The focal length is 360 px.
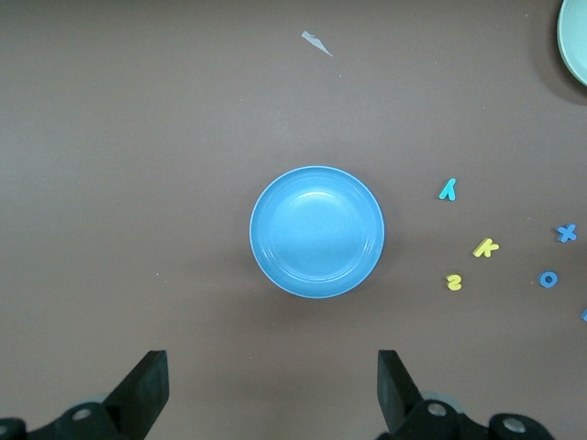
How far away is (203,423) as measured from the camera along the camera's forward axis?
23.68 inches

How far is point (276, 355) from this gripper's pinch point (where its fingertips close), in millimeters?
441

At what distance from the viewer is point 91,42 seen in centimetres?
52.7

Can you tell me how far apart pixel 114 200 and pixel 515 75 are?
627mm

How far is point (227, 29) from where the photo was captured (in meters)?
0.52

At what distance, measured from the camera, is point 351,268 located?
1.779 feet

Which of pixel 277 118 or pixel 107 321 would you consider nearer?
pixel 277 118

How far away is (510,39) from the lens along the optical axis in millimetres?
499

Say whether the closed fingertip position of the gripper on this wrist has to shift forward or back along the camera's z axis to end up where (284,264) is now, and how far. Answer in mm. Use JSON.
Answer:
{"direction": "forward", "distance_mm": 385}

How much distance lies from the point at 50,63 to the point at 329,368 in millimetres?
642

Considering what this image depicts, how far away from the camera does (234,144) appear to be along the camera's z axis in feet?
1.76

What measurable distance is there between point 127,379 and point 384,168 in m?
0.47

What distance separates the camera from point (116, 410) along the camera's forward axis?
11.3 centimetres

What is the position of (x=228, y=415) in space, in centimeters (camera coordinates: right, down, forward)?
(-11.4, 32.5, 59.7)

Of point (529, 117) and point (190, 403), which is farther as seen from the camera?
point (190, 403)

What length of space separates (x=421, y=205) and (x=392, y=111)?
147mm

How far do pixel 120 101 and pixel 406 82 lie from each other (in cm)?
42.8

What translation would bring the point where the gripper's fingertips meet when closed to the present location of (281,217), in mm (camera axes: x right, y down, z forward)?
(-13, -72, 376)

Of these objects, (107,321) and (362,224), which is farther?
(107,321)

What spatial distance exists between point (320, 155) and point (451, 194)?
203 millimetres

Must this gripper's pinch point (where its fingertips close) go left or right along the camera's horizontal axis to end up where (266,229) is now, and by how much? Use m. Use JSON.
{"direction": "left", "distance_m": 0.035}

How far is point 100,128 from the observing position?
543mm

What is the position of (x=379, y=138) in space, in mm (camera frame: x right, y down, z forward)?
(123, -126, 525)

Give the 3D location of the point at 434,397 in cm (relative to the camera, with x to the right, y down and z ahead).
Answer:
(22.4, 28.2, 57.3)

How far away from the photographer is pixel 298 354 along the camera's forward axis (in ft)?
1.89
